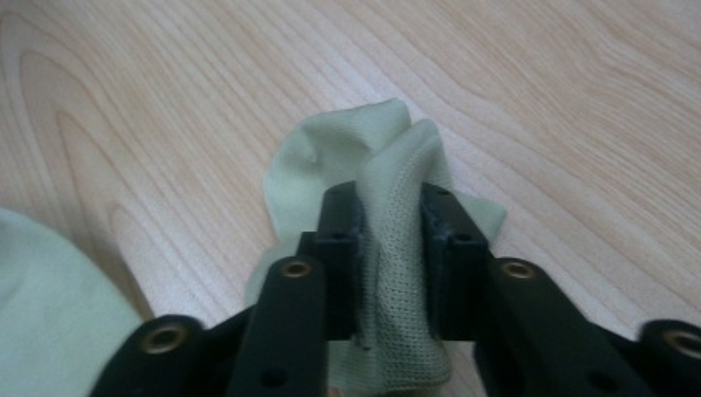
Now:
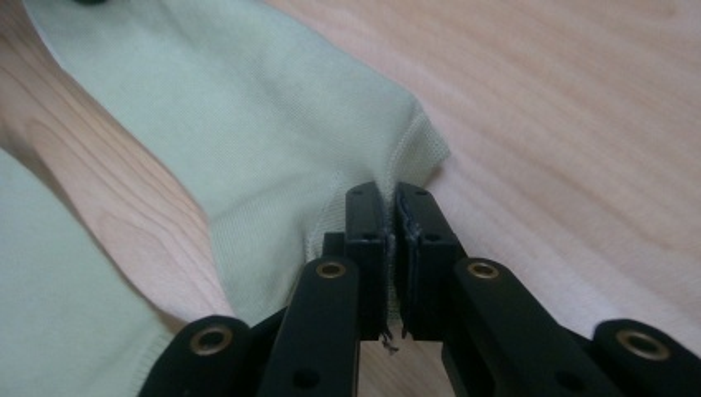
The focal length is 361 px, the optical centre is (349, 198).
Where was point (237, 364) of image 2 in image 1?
on the gripper
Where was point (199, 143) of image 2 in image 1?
hidden
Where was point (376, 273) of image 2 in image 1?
on the gripper
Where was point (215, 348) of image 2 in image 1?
on the gripper
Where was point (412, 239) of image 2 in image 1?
on the gripper
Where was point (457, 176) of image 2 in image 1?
hidden
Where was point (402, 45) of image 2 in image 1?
[565, 162]
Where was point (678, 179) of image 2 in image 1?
out of view
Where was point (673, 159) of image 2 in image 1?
out of view
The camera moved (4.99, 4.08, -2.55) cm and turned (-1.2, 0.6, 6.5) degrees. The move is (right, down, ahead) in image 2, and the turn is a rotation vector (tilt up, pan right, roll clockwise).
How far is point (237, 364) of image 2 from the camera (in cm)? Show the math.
In image 1: it moves with the camera, so can't triangulate
Depth ≈ 5.5 cm
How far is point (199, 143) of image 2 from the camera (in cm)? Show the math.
In image 1: hidden, so can't triangulate
Depth ≈ 12.4 cm
